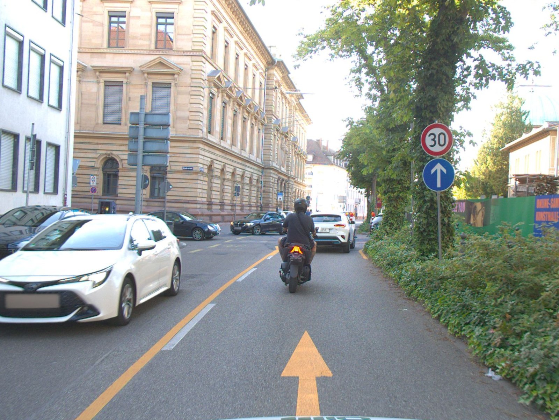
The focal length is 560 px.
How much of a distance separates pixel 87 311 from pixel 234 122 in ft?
136

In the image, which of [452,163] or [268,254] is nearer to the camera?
[452,163]

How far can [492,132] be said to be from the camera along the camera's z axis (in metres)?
75.7

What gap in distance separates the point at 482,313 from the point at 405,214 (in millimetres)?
14295

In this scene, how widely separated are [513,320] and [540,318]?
0.32m

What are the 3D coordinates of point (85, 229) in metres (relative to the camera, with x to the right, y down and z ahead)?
(-3.06, 0.29, 8.97)

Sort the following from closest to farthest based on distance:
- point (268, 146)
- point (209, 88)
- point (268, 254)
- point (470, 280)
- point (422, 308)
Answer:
point (470, 280)
point (422, 308)
point (268, 254)
point (209, 88)
point (268, 146)

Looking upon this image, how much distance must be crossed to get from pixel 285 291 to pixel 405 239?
7.69m

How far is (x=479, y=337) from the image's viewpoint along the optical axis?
6.22 metres

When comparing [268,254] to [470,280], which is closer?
[470,280]

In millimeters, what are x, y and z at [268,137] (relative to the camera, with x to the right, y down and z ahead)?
(-1139, -7307, 59325)

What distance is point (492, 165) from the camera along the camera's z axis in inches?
2859

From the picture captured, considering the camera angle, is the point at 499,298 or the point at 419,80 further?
the point at 419,80

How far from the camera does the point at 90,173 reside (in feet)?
125

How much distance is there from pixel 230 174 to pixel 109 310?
38904mm

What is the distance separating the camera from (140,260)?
818 centimetres

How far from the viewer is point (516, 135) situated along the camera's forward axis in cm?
7359

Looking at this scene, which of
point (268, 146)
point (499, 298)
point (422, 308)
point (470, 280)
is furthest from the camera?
point (268, 146)

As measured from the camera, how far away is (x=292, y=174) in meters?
72.5

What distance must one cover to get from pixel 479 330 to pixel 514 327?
1.04 meters

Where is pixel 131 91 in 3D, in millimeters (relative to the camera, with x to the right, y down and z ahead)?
(-9902, -7577, 38083)

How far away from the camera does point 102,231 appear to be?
31.5 feet

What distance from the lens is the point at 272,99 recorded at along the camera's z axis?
5929cm
